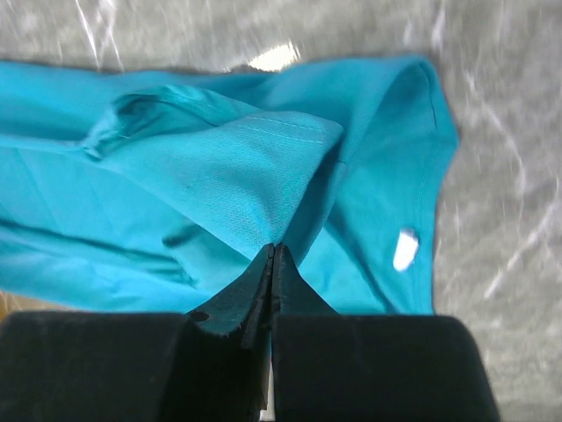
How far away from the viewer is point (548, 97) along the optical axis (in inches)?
7.40

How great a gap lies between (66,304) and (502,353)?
0.444 meters

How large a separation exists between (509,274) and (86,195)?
357 millimetres

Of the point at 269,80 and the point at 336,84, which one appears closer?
the point at 336,84

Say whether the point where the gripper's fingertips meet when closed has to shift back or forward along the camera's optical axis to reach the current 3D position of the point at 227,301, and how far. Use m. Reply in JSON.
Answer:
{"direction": "back", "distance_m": 0.064}

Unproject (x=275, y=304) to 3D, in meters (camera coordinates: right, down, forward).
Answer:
(-0.003, 0.023, 0.085)

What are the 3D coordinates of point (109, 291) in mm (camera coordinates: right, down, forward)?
(-193, 89, 370)

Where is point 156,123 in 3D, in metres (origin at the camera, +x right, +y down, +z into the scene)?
(-0.088, -0.057, 0.229)

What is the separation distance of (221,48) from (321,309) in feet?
0.669

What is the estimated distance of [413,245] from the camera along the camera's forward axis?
0.244 m

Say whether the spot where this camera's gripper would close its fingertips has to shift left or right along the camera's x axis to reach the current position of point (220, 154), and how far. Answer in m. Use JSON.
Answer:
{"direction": "left", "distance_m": 0.029}

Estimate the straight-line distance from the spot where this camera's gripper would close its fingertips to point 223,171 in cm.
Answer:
5.3

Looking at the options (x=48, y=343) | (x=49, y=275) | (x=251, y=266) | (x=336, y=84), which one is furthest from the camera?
(x=49, y=275)

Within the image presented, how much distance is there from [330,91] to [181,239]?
0.581 ft

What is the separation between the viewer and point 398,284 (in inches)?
10.37

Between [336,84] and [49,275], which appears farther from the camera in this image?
[49,275]

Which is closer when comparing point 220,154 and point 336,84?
point 220,154

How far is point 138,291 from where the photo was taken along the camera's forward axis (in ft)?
1.169

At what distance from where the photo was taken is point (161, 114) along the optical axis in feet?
0.752

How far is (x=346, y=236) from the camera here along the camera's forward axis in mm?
257

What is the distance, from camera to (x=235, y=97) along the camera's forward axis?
0.228 meters

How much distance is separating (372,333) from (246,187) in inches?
5.54

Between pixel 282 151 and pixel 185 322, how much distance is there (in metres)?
0.136

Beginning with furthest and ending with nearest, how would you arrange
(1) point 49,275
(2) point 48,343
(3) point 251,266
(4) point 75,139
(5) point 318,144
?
(1) point 49,275
(4) point 75,139
(5) point 318,144
(3) point 251,266
(2) point 48,343

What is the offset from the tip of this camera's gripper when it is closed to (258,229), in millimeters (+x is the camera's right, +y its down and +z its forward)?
(-9, -9, 13)

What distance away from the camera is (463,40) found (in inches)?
7.40

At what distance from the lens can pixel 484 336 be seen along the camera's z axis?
26.7 centimetres
